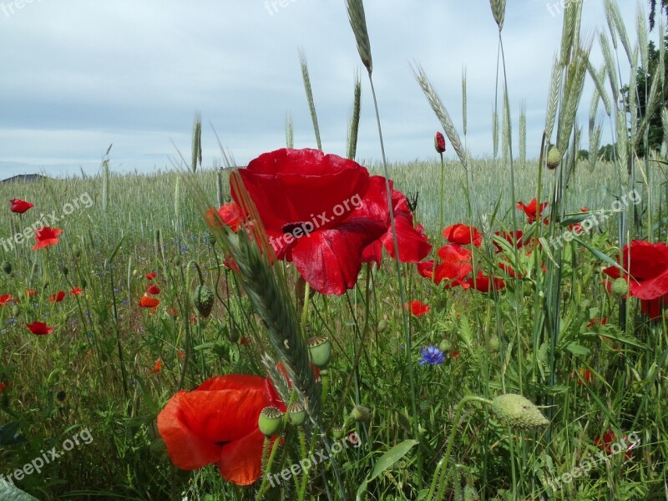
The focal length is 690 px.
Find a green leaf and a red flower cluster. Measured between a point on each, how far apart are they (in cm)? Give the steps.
Green leaf: pixel (392, 457), depth: about 29.3 cm
Red flower cluster: pixel (326, 215), depth: about 31.1 cm
Gap in the image plane: about 10.7 cm
Depth gap = 31.1 - 29.3 = 1.8 cm
Straight-line distance = sqrt(gap in the image plane^2 + depth gap^2) = sqrt(10.7^2 + 1.8^2) = 10.9 cm
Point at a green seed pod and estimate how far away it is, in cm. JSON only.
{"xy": [518, 412], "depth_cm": 25.8}
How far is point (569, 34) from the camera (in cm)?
33.8
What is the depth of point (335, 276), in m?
0.282
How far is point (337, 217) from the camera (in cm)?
31.4
